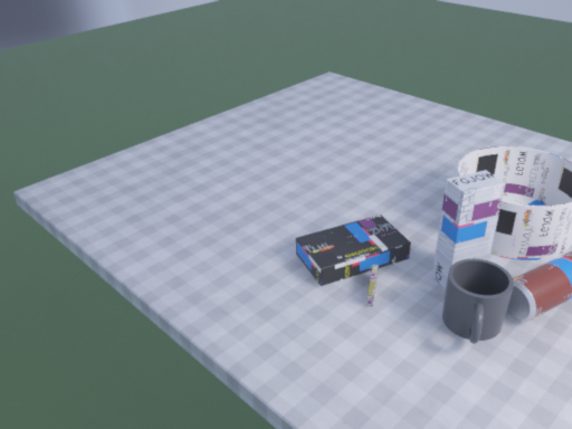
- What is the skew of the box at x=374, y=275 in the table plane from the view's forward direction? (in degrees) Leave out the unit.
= 14
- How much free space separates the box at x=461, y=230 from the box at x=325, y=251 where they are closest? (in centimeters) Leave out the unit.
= 4.5
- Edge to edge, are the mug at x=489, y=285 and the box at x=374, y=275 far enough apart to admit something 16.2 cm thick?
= no
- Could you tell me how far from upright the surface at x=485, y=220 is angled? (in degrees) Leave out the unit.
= 0
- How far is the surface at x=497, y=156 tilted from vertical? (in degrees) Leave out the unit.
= 0
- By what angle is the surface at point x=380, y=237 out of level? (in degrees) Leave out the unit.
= 0
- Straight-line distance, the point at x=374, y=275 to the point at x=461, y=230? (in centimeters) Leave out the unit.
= 12.7
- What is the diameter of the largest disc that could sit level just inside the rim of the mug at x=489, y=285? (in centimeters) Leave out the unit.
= 6.4
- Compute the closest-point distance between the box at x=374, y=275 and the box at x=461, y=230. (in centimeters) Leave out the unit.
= 7.6
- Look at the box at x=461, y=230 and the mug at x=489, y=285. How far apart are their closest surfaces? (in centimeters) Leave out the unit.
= 1.9
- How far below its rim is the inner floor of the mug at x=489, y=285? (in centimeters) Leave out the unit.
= 6.1
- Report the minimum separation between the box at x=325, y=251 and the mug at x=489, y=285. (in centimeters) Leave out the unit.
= 10.0
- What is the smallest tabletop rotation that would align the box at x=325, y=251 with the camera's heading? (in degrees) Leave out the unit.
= 67
